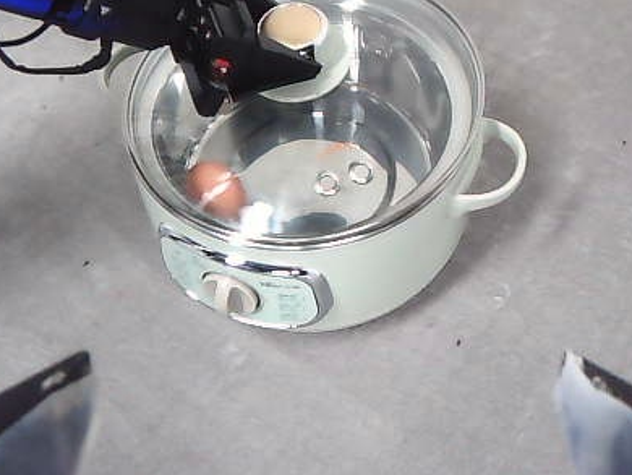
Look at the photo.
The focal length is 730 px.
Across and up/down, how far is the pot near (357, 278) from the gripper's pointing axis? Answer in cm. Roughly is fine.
2 cm right, then 12 cm down.
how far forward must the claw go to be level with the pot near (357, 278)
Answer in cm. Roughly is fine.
Roughly 31 cm.
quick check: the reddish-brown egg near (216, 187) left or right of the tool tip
Left.
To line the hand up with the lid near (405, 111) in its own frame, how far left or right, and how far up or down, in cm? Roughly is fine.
6 cm right, then 4 cm down.
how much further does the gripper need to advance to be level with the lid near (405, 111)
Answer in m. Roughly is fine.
Roughly 0.44 m.
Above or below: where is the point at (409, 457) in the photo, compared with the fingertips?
Below.
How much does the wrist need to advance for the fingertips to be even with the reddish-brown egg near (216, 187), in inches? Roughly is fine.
Roughly 16 in.
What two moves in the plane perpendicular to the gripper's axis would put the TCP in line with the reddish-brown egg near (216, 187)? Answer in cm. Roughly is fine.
8 cm left, then 10 cm down.
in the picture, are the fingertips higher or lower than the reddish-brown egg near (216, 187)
Lower.
